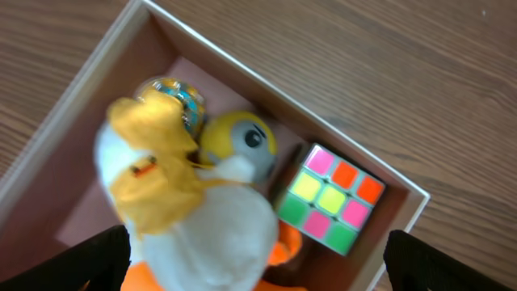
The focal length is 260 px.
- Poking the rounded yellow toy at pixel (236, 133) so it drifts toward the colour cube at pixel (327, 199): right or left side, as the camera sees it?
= left
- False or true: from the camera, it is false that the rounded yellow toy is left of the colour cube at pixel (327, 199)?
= false
